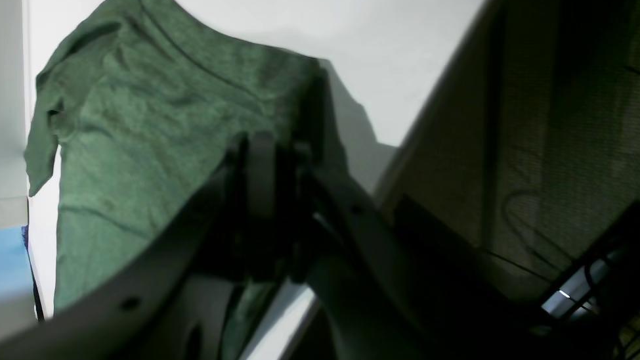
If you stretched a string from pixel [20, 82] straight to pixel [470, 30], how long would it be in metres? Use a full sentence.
Measured in 3D, the distance from pixel [20, 82] to pixel [470, 30] is 0.830 m.
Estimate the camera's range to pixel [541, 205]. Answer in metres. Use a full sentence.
The camera is separated from pixel [541, 205] by 0.719 m.
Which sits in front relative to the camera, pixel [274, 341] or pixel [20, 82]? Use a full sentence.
Weighing pixel [274, 341] against pixel [20, 82] for camera distance, the nearer is pixel [274, 341].
